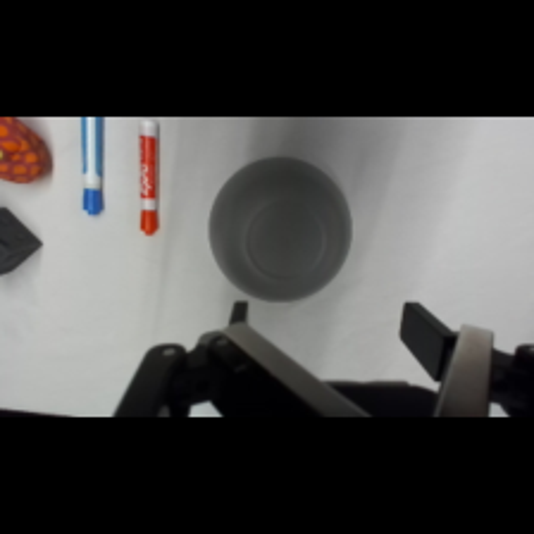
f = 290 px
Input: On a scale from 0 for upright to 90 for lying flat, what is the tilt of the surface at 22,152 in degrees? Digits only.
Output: 43
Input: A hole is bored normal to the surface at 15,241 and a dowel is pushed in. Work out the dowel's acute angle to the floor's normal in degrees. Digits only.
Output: 85
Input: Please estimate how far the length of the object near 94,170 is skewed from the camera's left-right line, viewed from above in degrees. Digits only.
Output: 83
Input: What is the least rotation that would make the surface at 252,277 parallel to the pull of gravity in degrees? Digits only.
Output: 68
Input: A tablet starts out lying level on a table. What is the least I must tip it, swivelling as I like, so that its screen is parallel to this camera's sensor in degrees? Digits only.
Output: 15
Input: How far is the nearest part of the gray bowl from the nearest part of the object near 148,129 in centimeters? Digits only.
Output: 6.1
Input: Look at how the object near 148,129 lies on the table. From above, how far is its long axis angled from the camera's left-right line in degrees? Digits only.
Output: 85
